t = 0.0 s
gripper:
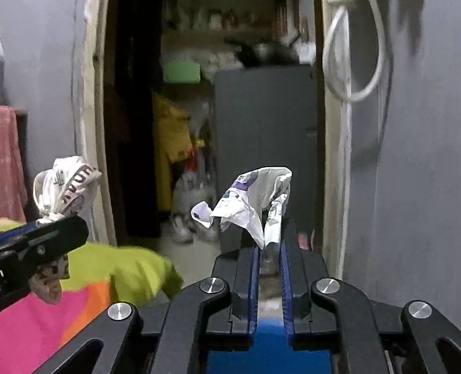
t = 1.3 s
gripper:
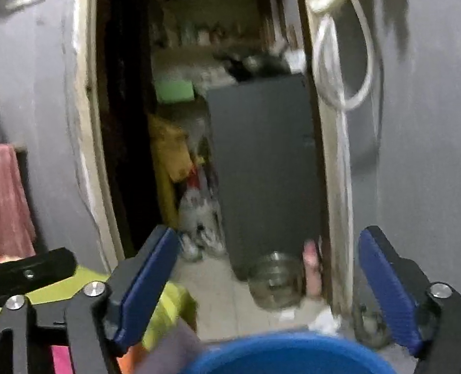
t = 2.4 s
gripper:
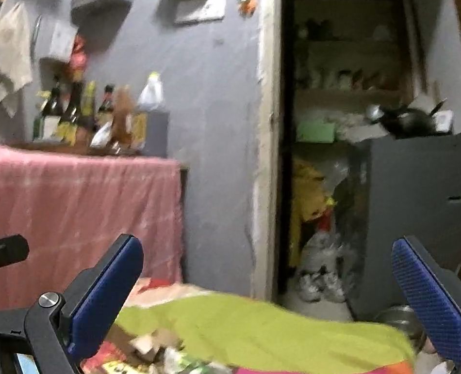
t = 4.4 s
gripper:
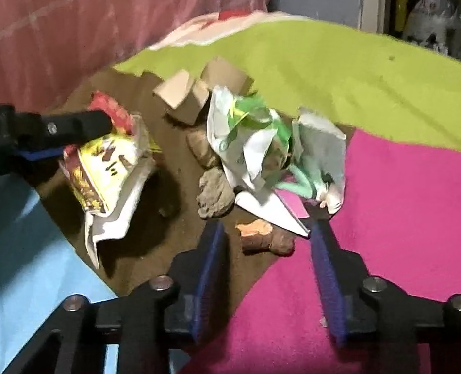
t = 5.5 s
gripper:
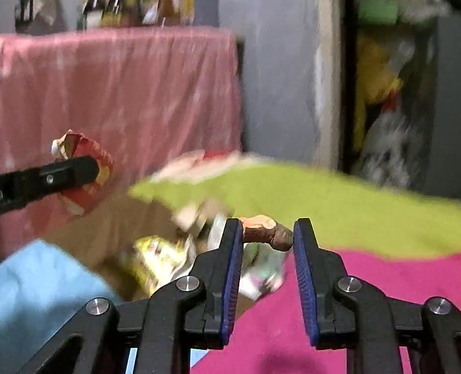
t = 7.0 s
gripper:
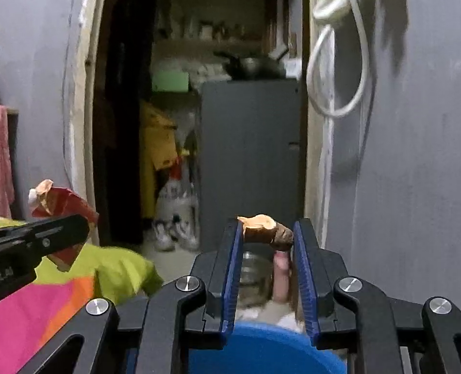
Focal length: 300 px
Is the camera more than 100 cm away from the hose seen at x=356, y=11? no
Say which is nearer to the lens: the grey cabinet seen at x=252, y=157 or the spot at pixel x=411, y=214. the spot at pixel x=411, y=214
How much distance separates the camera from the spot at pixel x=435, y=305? about 6.3 cm
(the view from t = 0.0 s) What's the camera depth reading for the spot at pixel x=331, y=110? about 79.7 cm
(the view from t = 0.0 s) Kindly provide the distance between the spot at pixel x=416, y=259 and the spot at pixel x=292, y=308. about 68.7 cm
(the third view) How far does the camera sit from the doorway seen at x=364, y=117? about 188.3 cm
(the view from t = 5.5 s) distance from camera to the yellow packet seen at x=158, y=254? about 25.1 cm
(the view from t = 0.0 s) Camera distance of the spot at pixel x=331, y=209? about 86.8 cm
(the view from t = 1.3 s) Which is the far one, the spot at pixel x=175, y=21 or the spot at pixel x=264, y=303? the spot at pixel x=175, y=21
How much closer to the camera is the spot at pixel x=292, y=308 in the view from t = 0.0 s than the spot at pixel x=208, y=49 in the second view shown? 183.7 cm
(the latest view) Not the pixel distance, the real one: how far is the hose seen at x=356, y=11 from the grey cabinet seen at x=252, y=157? about 70.7 cm
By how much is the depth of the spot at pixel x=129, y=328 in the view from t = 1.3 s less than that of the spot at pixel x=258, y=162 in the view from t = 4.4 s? 4.5 cm
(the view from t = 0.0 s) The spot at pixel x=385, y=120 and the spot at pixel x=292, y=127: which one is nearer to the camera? the spot at pixel x=385, y=120
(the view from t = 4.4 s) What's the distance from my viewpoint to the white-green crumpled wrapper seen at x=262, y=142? about 12.5 cm
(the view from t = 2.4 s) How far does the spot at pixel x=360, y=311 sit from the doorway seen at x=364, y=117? about 133.3 cm
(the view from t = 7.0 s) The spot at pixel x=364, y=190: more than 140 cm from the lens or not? no
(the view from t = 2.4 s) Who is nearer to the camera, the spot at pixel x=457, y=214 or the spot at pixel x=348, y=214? the spot at pixel x=457, y=214
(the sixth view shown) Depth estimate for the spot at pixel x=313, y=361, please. about 33.0 cm
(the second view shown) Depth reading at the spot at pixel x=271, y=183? about 119.5 cm
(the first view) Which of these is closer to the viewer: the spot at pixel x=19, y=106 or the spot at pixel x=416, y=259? the spot at pixel x=416, y=259
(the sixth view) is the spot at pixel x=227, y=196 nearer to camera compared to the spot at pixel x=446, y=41 no
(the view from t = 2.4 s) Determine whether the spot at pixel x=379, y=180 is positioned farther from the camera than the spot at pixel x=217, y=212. yes
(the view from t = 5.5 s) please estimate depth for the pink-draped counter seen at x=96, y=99 about 40.0 cm
